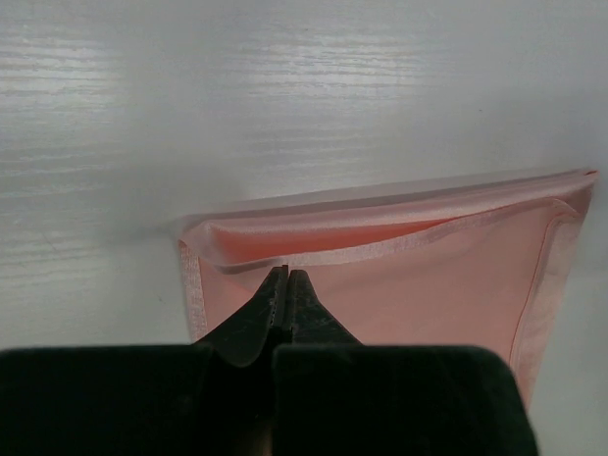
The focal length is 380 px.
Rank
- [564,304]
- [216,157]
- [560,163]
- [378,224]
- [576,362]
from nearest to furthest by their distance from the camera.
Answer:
[216,157] → [378,224] → [560,163] → [564,304] → [576,362]

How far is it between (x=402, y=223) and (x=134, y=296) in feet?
0.444

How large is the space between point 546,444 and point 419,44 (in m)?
0.397

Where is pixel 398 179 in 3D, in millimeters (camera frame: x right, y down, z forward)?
(48, -25, 197)

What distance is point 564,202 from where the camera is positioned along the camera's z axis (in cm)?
23.6

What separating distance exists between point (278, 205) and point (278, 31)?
0.238 feet

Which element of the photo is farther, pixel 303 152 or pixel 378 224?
pixel 378 224

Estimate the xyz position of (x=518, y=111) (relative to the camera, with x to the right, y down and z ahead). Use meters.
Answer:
(0.116, -0.063, 0.207)

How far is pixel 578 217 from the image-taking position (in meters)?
0.247

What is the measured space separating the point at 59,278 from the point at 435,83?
0.624 ft

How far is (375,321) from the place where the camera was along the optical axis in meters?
0.225

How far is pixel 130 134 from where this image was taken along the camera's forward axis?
148 millimetres

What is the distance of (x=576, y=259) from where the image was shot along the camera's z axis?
10.69 inches

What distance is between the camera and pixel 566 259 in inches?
10.26

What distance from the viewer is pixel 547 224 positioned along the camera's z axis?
0.789 feet

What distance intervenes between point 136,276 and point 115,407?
151mm

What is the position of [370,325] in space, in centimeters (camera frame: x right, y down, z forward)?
(3.9, 5.7, 22.5)

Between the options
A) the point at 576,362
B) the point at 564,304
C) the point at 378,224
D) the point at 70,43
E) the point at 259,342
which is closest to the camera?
the point at 259,342

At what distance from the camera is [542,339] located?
0.289 m

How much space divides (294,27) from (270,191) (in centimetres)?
6.8

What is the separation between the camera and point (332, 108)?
17.1 centimetres

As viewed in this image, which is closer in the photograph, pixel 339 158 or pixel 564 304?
pixel 339 158

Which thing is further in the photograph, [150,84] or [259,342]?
[150,84]
